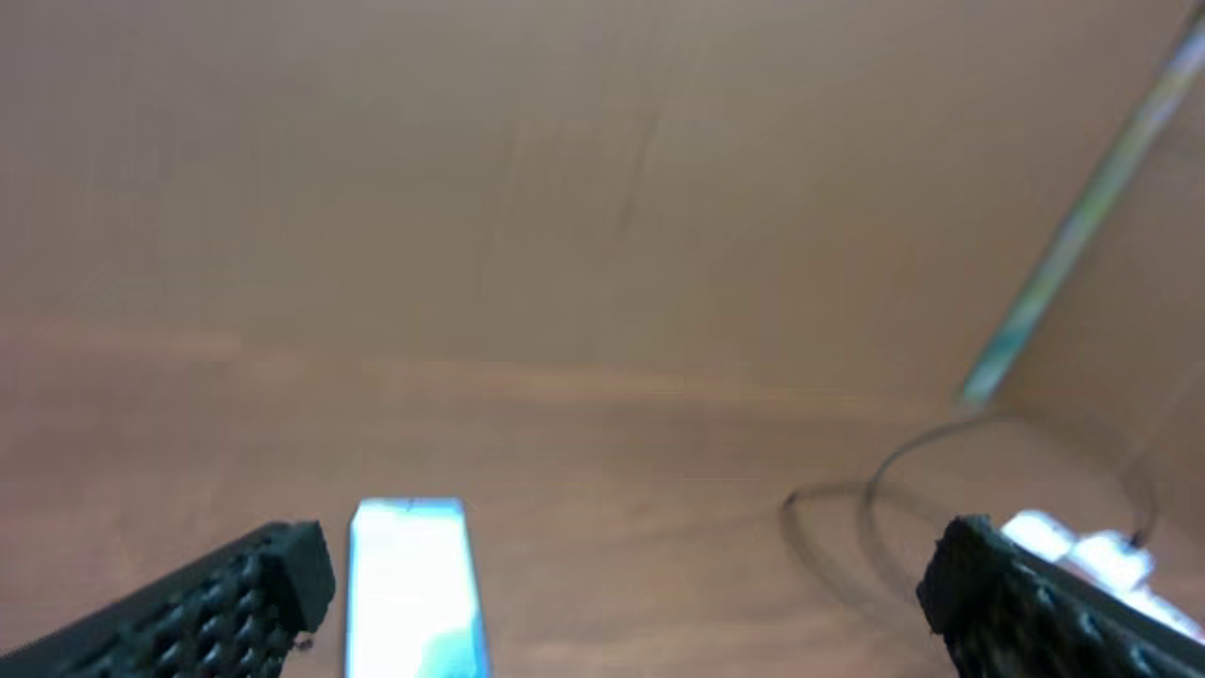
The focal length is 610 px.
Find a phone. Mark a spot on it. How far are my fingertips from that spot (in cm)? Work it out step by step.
Where the fingertips would meet: pixel (598, 557), depth ~ 9.5 cm
Phone: pixel (417, 629), depth ~ 35.9 cm
Ahead = object depth - fingertip depth = 35.9 - 9.5 = 26.4 cm
Right of the fingertips ~ -11.0 cm
Down from the fingertips ~ 13.7 cm
Total distance = sqrt(ahead**2 + right**2 + down**2) = sqrt(26.4**2 + (-11.0)**2 + 13.7**2) = 31.7 cm
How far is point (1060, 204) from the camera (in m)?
0.91
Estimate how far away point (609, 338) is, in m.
0.75
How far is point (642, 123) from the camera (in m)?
0.65
